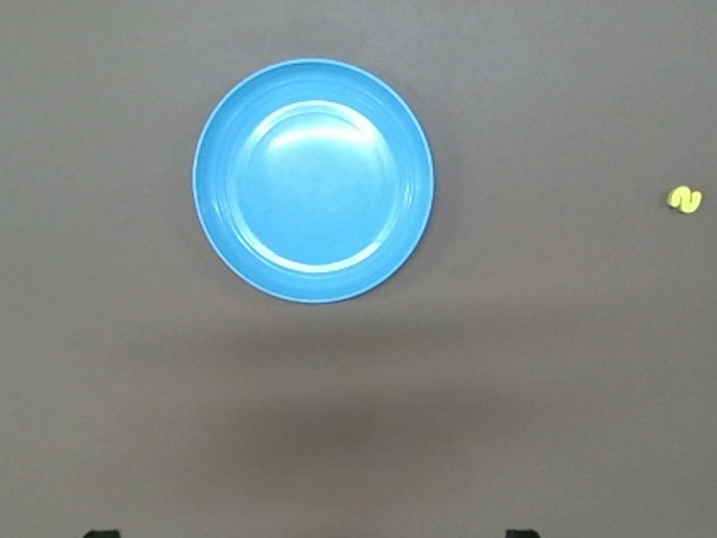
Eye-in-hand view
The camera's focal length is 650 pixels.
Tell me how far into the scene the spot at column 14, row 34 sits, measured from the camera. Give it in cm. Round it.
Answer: approx. 54 centimeters
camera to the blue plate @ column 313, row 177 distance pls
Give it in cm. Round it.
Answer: approx. 55 centimeters
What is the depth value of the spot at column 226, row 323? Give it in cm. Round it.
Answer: approx. 58 centimeters
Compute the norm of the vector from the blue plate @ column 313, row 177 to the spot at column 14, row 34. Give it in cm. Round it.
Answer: approx. 27 centimeters
